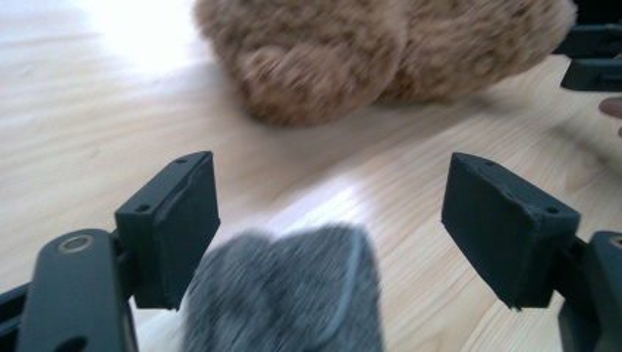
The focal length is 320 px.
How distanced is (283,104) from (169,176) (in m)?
0.15

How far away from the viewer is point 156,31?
0.29m

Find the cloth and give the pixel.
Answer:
[286,292]

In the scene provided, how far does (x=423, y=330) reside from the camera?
0.609 ft

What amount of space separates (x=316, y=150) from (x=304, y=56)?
0.234 feet

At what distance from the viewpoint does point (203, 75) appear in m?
0.27

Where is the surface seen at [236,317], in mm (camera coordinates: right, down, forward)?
(-34, 65, 146)

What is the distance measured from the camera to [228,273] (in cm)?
15.3

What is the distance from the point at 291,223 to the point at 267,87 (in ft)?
0.30

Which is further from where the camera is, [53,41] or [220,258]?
[53,41]

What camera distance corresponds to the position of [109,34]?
0.27 meters

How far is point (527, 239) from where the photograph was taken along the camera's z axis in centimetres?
7.1

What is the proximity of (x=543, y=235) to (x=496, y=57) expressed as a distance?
0.24 meters

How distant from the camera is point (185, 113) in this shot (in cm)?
23.9

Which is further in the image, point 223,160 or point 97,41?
point 97,41

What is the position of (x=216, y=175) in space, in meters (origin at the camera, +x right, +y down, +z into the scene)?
(-0.064, -0.001, 0.214)

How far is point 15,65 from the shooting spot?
8.98 inches

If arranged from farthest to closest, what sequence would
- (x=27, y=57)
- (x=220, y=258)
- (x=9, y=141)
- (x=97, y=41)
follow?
(x=97, y=41) → (x=27, y=57) → (x=9, y=141) → (x=220, y=258)
